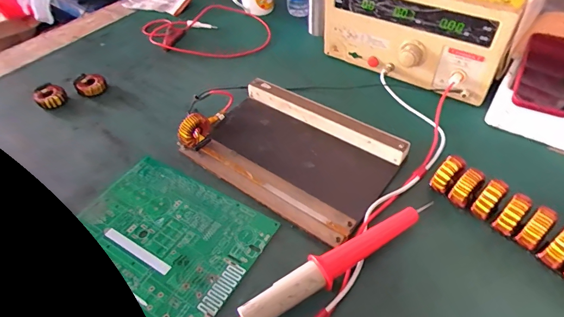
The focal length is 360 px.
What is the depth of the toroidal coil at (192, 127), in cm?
55.4
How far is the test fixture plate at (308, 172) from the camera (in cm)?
55.7
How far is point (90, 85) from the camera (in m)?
0.690
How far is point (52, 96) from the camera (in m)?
0.670
